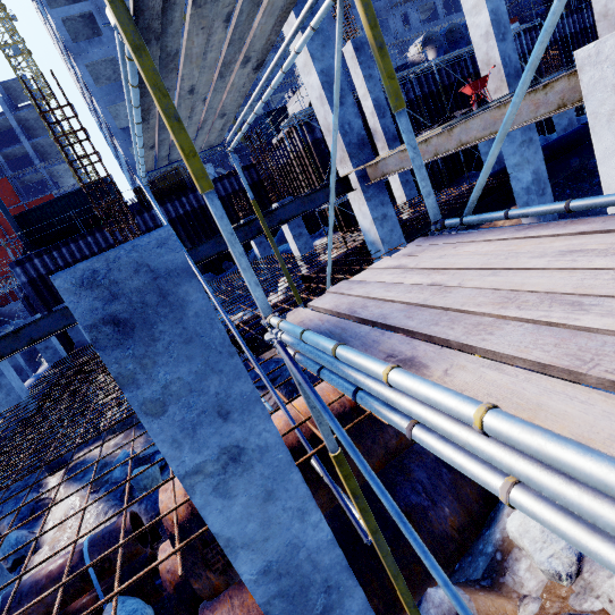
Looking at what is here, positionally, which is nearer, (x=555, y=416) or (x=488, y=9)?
(x=555, y=416)

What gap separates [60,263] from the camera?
20298 mm

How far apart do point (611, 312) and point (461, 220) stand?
1.62 meters

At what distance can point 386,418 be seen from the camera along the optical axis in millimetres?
1336

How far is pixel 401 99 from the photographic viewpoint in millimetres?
2510

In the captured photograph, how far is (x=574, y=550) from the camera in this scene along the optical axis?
2.98 m

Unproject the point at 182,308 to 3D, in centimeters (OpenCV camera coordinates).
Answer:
(-67, 0, 191)

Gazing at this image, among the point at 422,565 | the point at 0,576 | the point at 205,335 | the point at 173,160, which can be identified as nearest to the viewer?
the point at 205,335

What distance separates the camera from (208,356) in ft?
6.54

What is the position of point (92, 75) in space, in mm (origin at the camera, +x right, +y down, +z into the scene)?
(-22027, -23730, 35697)

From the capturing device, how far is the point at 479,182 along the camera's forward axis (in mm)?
2361

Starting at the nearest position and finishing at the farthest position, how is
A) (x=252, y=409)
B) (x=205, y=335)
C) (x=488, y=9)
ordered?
(x=205, y=335), (x=252, y=409), (x=488, y=9)

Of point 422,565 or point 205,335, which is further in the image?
point 422,565

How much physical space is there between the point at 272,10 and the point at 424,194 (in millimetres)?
1752

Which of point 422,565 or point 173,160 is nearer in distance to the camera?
point 422,565

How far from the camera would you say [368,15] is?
7.73ft

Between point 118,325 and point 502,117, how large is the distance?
5440 millimetres

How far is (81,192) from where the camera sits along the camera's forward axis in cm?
2137

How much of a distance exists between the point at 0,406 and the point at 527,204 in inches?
618

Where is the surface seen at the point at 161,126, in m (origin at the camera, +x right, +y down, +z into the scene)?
(-1.62, -2.01, 3.92)

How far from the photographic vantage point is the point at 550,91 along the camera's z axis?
4.33m

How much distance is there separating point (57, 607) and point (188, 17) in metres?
4.16

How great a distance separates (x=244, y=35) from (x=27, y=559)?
4874mm
